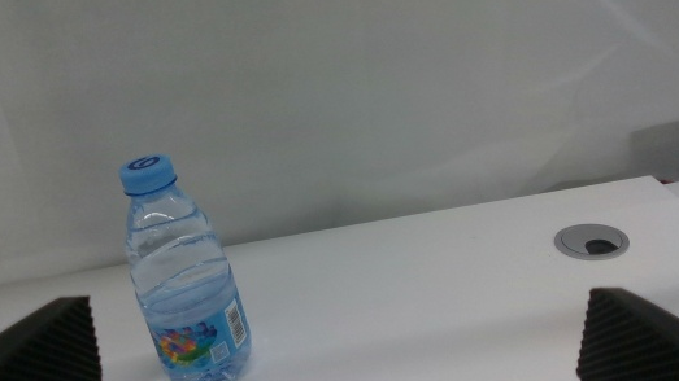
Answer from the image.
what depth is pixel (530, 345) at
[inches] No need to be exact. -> 16 inches
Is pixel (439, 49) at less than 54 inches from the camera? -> yes
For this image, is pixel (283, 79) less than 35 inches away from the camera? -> yes
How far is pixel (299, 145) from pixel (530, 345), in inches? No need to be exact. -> 11 inches
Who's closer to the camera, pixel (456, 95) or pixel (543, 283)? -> pixel (543, 283)
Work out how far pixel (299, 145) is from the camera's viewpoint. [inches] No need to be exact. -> 23 inches
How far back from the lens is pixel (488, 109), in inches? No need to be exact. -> 23 inches
